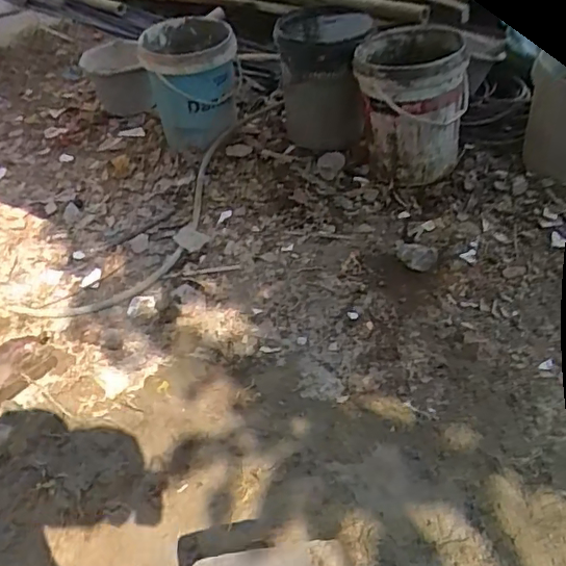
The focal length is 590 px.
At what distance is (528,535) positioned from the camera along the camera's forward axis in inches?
40.33

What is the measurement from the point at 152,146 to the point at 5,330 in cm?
89.6

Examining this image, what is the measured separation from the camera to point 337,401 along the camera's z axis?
1280mm

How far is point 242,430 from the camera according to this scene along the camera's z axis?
4.062ft

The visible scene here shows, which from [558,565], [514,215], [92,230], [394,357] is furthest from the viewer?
[92,230]

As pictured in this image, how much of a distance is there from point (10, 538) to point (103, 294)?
2.341ft

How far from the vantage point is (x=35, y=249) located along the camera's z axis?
1844 millimetres

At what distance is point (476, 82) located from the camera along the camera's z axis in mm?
1876

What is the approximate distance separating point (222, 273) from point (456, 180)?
768mm

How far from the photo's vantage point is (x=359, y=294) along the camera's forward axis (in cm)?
150.9

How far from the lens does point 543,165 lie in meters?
1.749

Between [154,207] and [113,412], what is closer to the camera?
[113,412]

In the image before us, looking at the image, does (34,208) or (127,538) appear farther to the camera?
(34,208)

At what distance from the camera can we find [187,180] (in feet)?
6.456

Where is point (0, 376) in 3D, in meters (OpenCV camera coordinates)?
(-0.665, 0.219, 1.385)

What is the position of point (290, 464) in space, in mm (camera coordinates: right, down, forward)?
(16, 361, 1168)

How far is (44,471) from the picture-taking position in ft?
3.941

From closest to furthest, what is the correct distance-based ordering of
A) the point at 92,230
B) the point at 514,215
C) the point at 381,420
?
the point at 381,420, the point at 514,215, the point at 92,230

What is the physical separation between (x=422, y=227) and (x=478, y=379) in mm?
523

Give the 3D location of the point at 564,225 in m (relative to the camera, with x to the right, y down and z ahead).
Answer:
(0.773, -0.159, 1.615)

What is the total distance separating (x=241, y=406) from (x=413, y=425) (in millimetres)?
366

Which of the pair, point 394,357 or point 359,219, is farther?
point 359,219

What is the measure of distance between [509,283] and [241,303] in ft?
2.260
